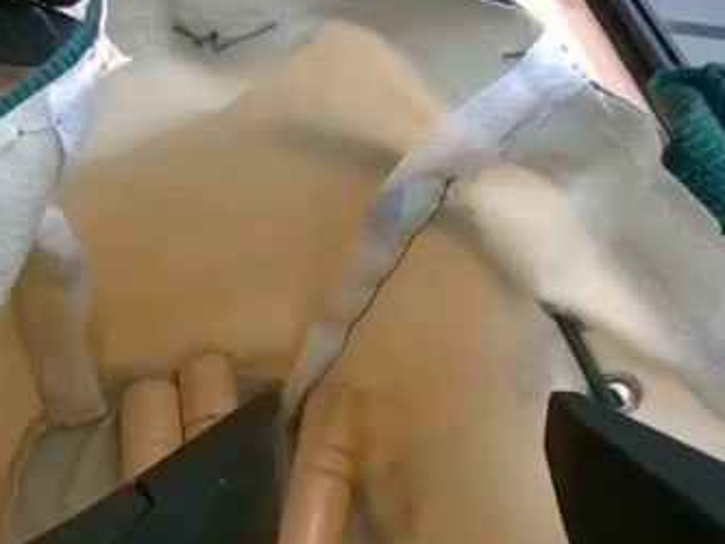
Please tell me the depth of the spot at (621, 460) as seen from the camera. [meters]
0.082
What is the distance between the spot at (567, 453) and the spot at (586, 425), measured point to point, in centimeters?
0.8
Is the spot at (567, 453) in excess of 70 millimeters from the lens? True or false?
true
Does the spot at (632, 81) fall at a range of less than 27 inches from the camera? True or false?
true
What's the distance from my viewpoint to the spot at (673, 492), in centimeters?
7.2
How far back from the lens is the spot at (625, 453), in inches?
3.2
